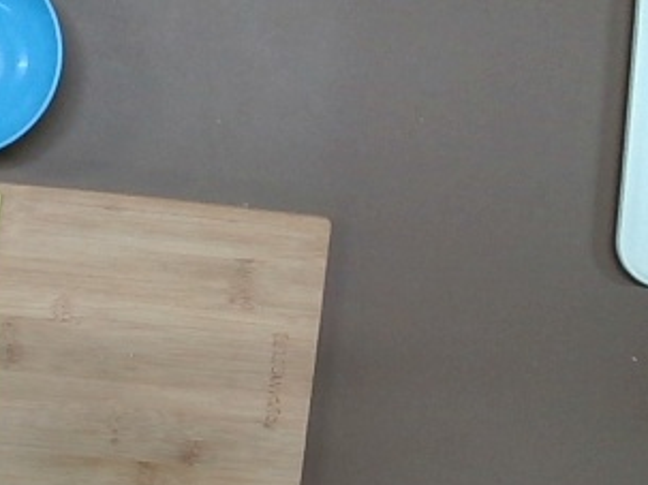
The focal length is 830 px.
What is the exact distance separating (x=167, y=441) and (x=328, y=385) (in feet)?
0.398

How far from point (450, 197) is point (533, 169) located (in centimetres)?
6.4

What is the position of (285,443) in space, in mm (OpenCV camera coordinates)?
(-29, 142, 595)

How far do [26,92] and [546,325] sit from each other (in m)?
0.405

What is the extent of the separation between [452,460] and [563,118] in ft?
0.856

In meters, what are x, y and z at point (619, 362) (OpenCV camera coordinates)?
(0.213, 0.087, 0.651)

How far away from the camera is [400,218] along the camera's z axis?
1.996ft

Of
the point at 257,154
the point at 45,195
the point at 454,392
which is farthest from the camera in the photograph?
the point at 454,392

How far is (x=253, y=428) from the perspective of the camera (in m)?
0.589

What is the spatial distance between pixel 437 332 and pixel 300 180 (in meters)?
0.149

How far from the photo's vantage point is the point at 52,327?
0.554m

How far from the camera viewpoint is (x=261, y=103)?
58.1 centimetres

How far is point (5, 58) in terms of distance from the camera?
1.728 feet

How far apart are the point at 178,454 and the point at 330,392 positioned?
0.117m

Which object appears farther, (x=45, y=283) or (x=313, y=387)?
(x=313, y=387)

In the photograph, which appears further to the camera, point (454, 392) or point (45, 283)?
point (454, 392)

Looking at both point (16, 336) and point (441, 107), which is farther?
point (441, 107)

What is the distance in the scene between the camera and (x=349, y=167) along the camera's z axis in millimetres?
598

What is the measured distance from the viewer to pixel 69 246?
0.551 metres

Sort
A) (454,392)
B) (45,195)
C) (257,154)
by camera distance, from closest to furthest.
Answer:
1. (45,195)
2. (257,154)
3. (454,392)

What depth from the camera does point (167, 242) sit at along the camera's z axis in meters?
0.564

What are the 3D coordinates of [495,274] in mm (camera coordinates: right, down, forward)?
(121, 23, 626)

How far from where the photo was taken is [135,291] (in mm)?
563
